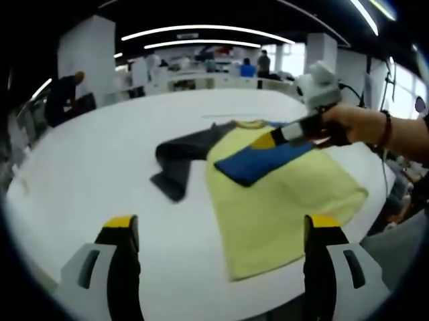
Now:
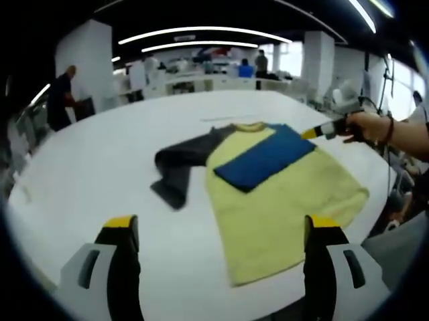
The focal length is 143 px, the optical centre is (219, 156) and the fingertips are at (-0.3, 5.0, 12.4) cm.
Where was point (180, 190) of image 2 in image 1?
[179, 183]
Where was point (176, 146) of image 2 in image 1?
[177, 139]
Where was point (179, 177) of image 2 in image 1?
[180, 170]
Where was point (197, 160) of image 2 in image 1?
[198, 154]
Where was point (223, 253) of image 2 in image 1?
[222, 247]
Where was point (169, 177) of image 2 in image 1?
[170, 170]
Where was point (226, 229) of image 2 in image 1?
[226, 223]
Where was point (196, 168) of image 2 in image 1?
[196, 162]
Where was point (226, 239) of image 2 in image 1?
[226, 233]
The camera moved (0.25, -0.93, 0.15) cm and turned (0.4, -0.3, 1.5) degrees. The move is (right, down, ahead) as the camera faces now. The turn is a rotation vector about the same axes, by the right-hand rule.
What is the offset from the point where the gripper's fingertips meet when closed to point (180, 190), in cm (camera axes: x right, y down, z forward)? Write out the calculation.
Same point in image 1: (179, 183)
Lens distortion: small
Without the rotation = (179, 183) rotated by (-0.4, 0.3, -1.5) degrees = (180, 185)
Shift in y = 185 - 190 = -5 px, too small to triangulate
Estimated depth ≈ 24.9 cm
Right of the camera ≈ -7.3 cm
Down from the camera ≈ 6.1 cm
Offset = (right, down, depth) - fingertips = (-7.3, 6.1, 24.9) - (-0.3, 5.0, 12.4) = (-7.0, 1.1, 12.5) cm
Would the fingertips close on that exact spot? no
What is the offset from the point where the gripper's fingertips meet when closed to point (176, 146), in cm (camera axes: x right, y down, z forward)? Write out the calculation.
Same point in image 1: (177, 139)
Lens distortion: small
Without the rotation = (177, 139) rotated by (-0.4, 0.3, -1.5) degrees = (177, 141)
Shift in y = 141 - 146 = -5 px, too small to triangulate
Estimated depth ≈ 32.8 cm
Right of the camera ≈ -10.2 cm
Down from the camera ≈ -2.6 cm
Offset = (right, down, depth) - fingertips = (-10.2, -2.6, 32.8) - (-0.3, 5.0, 12.4) = (-9.9, -7.6, 20.4) cm
Would the fingertips close on that exact spot? no
